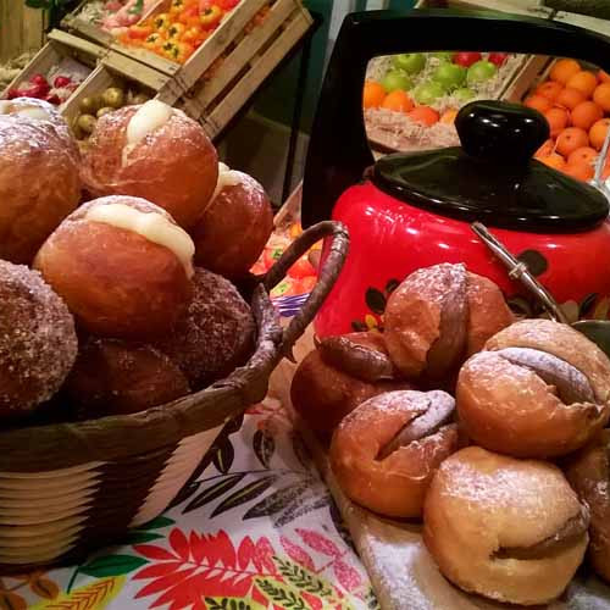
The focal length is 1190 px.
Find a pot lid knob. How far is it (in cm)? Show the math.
Position in the image: (500, 131)
Endpoints: (455, 126), (549, 136)
Span in the image = sqrt((549 - 455)^2 + (136 - 126)^2) = 95 px
True span ≈ 6.2 cm
Depth = focal length * true span / span in the image = 1190 * 6.2 / 95 = 77.7 cm
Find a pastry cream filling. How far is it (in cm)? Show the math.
Position in the image: (148, 229)
Endpoints: (94, 206), (194, 251)
Span in the image = sqrt((194 - 94)^2 + (251 - 206)^2) = 110 px
True span ≈ 5.6 cm
Depth = focal length * true span / span in the image = 1190 * 5.6 / 110 = 60.6 cm
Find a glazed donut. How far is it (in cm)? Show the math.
Position in the image: (121, 267)
Endpoints: (54, 232), (188, 304)
Span in the image = sqrt((188 - 54)^2 + (304 - 232)^2) = 152 px
True span ≈ 7.7 cm
Depth = focal length * true span / span in the image = 1190 * 7.7 / 152 = 60.3 cm
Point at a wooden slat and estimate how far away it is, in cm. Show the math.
Position in the image: (256, 75)
Endpoints: (208, 133), (309, 15)
Span in the image = sqrt((309 - 208)^2 + (133 - 15)^2) = 155 px
True span ≈ 21.9 cm
Depth = focal length * true span / span in the image = 1190 * 21.9 / 155 = 168.1 cm
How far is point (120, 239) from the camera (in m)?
0.600
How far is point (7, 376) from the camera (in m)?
0.555
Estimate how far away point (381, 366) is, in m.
0.728
